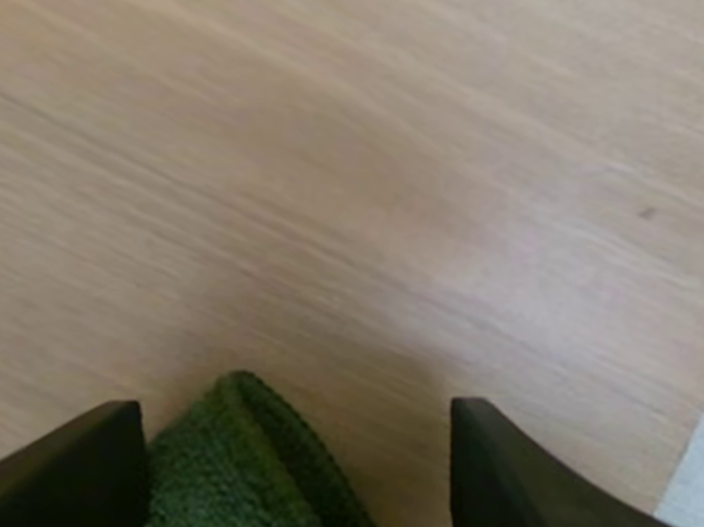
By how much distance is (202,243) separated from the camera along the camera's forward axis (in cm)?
13.3

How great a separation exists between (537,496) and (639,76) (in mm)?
93

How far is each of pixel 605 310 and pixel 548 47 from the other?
0.05 metres

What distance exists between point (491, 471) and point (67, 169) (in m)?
0.10

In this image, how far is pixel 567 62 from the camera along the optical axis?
132mm

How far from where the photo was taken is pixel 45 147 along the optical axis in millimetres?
132

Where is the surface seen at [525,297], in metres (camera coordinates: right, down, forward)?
(0.035, 0.007, 0.134)

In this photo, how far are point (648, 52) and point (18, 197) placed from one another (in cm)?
12.9

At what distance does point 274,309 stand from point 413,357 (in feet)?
0.10

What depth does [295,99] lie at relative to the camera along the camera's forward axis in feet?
0.43

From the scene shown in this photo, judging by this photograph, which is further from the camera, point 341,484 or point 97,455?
point 341,484

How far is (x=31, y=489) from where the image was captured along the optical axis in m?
0.08

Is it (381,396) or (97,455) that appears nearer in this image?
(97,455)

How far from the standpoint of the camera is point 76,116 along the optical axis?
13.2 centimetres

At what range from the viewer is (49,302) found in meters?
0.13

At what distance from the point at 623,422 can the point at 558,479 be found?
6.0 cm

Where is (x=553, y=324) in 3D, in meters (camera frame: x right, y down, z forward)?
(0.041, 0.012, 0.134)

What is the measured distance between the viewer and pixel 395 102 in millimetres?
132

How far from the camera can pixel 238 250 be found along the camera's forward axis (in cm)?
13.3

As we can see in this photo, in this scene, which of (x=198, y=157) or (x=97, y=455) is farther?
(x=198, y=157)

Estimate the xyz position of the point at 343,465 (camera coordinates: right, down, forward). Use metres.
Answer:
(-0.002, 0.041, 0.135)
